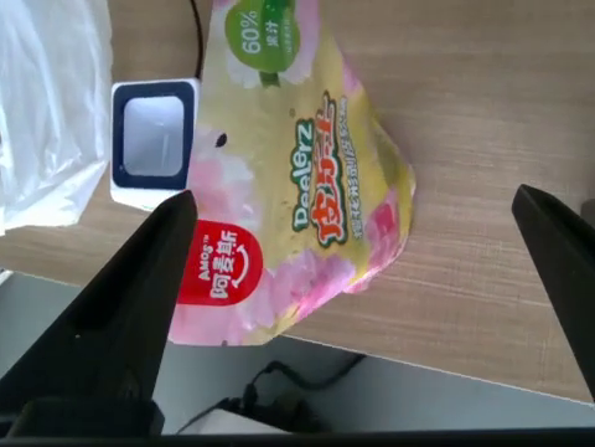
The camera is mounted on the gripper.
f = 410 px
[request] Is pixel (24,199) nearer to the camera than pixel (445,139), or the other way round?
Options: pixel (24,199) | pixel (445,139)
[reply] pixel (445,139)
[request] Let me know whether pixel (588,266) is farther from the camera than 3 cm.
Options: No | Yes
[reply] Yes
[request] Can you estimate how far pixel (580,155) is from pixel (588,266)?
Options: 190.2 cm | 49.2 cm | 96.7 cm | 25.0 cm
[reply] 25.0 cm
